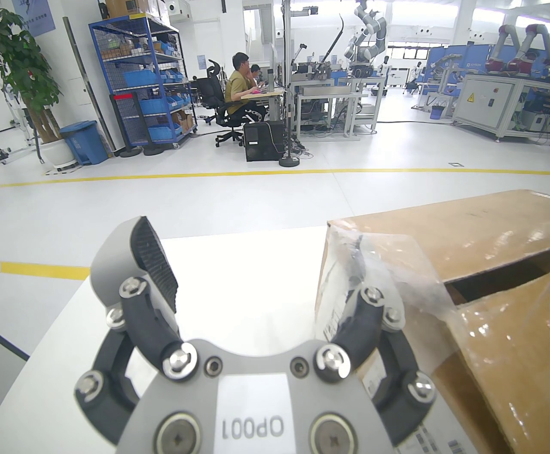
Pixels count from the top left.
<question>The black computer tower at (264, 144): how wide? No need to be exact.</question>
<answer>The black computer tower at (264, 144) has a width of 0.5 meters.</answer>
<question>What depth would a depth sensor at the camera report for the black computer tower at (264, 144)? No need to be exact.</question>
<answer>In this image, the depth of the black computer tower at (264, 144) is roughly 2.6 meters.</answer>
